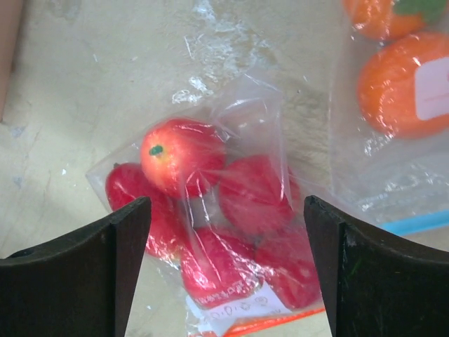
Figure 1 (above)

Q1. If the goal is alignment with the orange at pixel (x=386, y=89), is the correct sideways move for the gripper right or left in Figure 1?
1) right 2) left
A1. 1) right

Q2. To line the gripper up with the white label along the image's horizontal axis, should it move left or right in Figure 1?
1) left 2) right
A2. 2) right

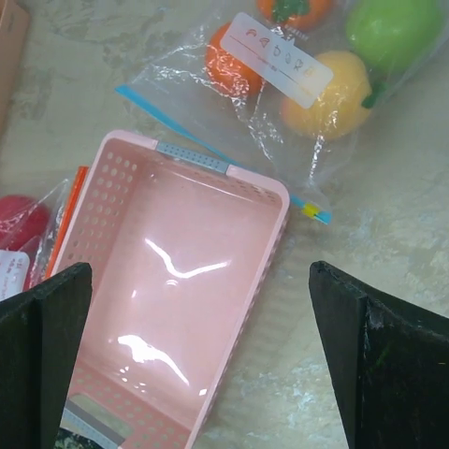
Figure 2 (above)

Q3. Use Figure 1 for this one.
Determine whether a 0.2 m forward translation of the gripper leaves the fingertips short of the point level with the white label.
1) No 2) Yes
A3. 1) No

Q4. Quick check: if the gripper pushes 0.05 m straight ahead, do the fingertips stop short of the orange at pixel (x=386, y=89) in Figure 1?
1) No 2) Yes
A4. 2) Yes

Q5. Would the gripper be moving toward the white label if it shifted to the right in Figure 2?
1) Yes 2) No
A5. 1) Yes

